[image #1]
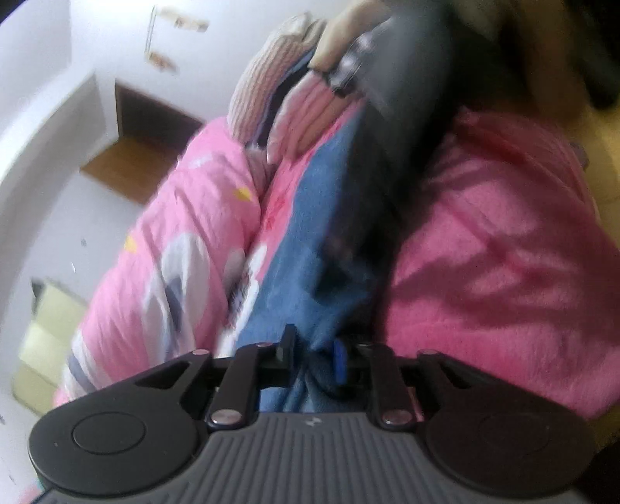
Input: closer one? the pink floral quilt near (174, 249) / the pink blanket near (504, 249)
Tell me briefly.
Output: The nearer one is the pink blanket.
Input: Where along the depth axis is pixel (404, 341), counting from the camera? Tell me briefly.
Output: Its depth is about 13.6cm.
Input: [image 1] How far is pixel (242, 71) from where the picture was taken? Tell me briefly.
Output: It's about 153.7cm away.
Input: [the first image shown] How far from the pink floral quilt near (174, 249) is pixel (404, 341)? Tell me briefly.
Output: About 51.0cm.
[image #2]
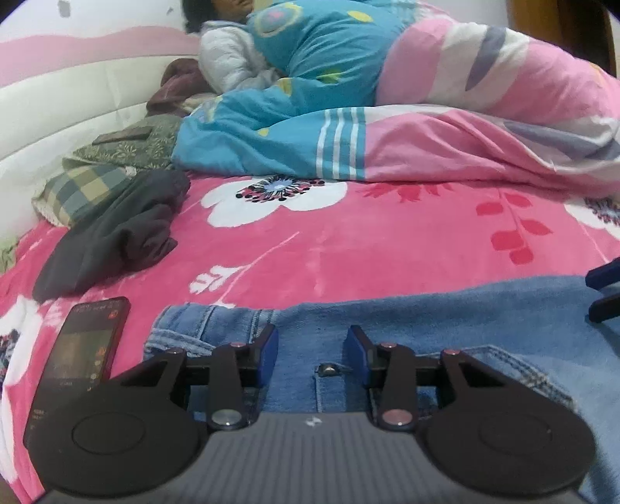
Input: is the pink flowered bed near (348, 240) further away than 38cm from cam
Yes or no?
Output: no
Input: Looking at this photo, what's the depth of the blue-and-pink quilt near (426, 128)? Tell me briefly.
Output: Depth: 39.0cm.
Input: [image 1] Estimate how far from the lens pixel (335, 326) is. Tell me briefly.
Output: Pixel (335, 326) sits about 15.4cm away.
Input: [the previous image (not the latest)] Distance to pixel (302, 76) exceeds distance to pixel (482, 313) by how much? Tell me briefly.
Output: 35.6cm.
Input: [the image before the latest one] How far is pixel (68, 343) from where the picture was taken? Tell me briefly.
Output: It's about 167.6cm away.
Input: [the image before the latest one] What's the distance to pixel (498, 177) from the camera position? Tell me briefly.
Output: Approximately 12.3cm.
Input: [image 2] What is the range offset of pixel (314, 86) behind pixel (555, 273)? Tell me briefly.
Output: 27.2cm behind.
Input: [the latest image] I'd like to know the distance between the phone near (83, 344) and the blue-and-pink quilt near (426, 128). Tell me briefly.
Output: Somewhere around 50.9cm.
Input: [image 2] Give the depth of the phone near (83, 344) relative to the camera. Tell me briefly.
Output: 18.1cm from the camera.
